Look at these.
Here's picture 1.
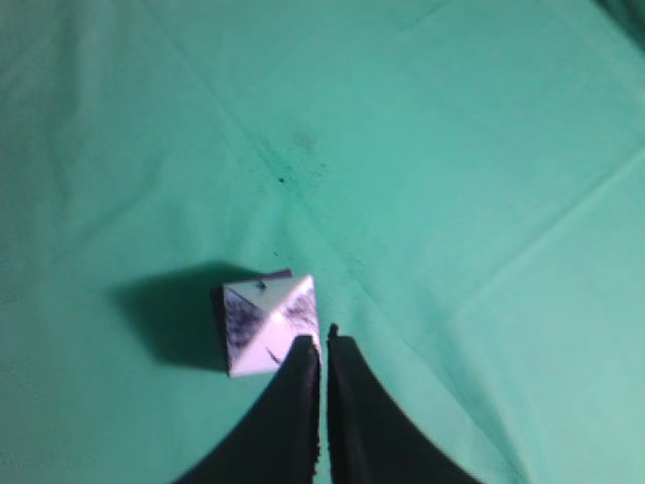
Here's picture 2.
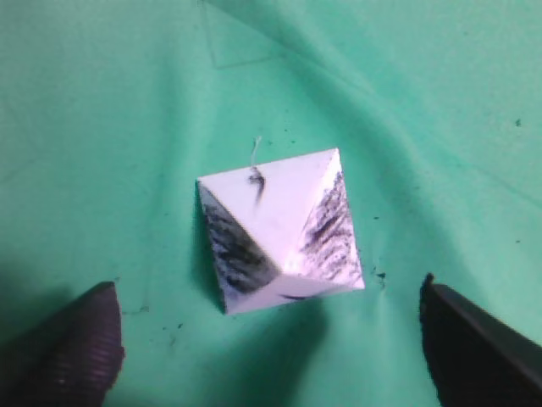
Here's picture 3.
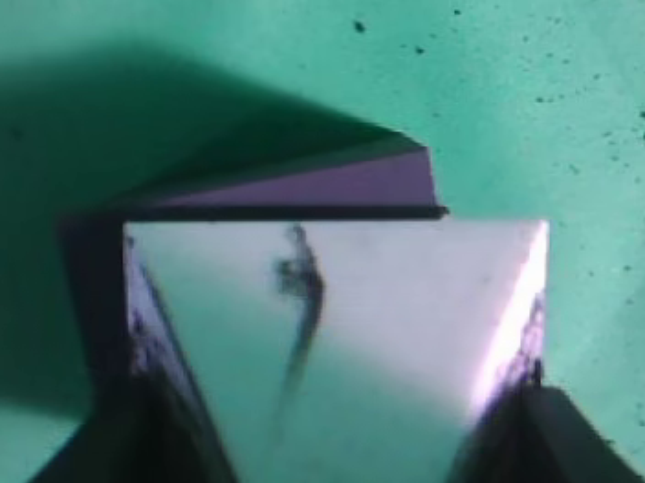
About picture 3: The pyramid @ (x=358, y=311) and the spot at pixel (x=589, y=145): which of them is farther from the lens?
The spot at pixel (x=589, y=145) is deeper.

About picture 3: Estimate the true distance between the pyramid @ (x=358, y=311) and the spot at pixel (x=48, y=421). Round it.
They're about 13 cm apart.

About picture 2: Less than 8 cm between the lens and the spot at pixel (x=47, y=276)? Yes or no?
no

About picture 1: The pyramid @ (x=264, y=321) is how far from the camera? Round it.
That's 33 cm.

